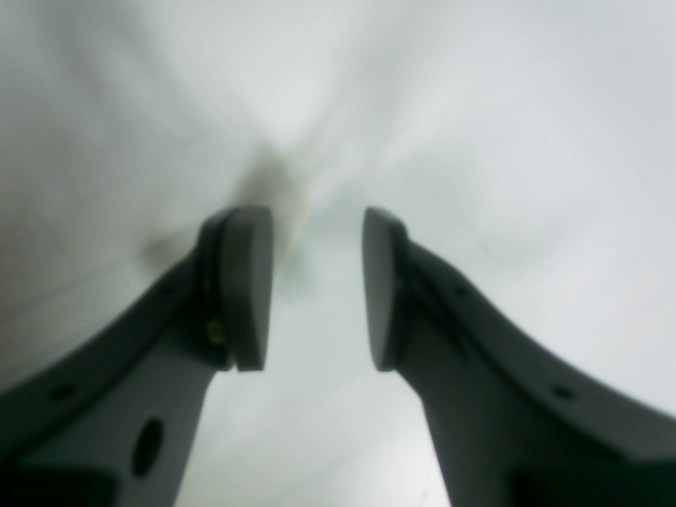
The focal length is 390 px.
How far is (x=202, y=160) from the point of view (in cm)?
19.7

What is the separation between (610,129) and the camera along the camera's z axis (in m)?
0.216

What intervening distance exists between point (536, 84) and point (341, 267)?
144 millimetres

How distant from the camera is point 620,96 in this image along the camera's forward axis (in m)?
0.217

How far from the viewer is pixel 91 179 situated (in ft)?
0.627

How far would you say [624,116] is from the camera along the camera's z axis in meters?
0.217

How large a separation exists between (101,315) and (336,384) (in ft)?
0.408

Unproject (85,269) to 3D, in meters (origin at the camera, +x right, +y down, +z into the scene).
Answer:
(-0.129, 0.008, 0.189)

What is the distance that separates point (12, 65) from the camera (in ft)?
0.627

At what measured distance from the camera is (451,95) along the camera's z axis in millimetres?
210

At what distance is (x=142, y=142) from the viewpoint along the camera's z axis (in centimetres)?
19.4

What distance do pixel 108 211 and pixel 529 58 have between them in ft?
0.779

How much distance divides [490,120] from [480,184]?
0.035m

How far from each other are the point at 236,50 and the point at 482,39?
0.434 ft

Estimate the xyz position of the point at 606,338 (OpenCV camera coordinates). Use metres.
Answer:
(0.141, 0.045, 0.211)

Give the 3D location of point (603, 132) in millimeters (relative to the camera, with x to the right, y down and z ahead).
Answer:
(142, -65, 215)

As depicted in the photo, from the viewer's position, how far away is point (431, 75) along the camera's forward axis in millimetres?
210

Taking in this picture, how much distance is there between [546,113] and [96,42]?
0.243 meters
